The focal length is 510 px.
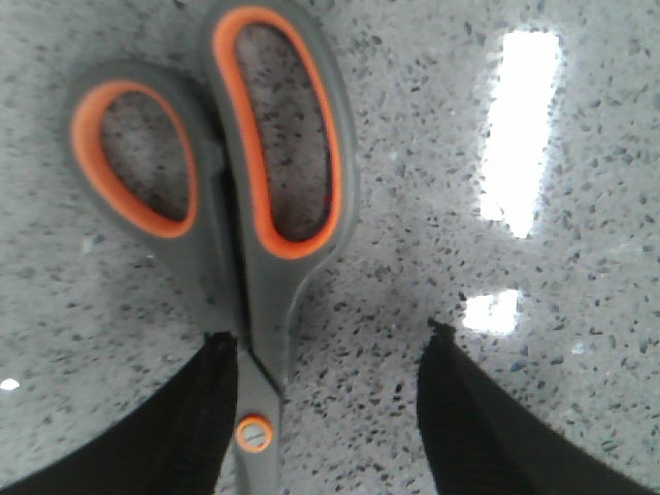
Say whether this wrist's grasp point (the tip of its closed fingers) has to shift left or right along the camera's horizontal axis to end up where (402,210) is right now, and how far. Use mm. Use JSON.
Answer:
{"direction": "right", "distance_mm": 20}

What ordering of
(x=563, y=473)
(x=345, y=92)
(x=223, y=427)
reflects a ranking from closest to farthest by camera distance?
(x=563, y=473), (x=223, y=427), (x=345, y=92)

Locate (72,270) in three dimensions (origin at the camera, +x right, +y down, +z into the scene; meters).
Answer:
(-0.078, 0.013, 0.154)

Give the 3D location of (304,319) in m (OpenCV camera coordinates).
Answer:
(-0.008, 0.027, 0.151)

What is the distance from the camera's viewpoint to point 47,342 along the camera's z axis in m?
0.160

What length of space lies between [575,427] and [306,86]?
0.123 m

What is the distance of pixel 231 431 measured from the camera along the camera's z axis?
4.36 inches

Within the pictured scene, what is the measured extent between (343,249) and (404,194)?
0.075ft

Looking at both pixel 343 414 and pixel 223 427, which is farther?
pixel 343 414

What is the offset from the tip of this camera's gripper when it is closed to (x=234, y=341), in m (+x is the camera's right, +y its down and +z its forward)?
(-0.021, -0.007, -0.002)

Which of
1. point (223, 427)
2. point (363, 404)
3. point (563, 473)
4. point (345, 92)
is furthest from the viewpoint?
point (363, 404)

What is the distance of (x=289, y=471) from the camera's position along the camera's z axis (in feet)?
0.527

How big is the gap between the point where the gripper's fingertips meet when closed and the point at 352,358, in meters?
0.036

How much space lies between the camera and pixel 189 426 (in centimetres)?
7.9

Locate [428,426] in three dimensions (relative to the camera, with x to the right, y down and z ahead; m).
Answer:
(0.021, 0.042, 0.108)

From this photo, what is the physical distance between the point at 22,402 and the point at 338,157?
0.131 meters

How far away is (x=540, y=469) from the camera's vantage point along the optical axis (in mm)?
68

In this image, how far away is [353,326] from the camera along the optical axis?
5.86 inches

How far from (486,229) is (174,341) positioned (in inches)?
3.85

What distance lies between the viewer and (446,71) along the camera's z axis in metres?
0.131

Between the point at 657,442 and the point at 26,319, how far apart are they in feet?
0.625

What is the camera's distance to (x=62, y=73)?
143mm

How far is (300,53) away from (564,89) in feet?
0.220

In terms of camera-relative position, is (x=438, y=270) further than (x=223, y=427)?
Yes

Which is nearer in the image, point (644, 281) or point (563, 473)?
point (563, 473)

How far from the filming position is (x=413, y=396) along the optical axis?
0.151m

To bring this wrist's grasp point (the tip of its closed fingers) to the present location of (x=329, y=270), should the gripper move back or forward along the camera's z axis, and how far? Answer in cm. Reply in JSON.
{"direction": "forward", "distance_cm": 3.0}
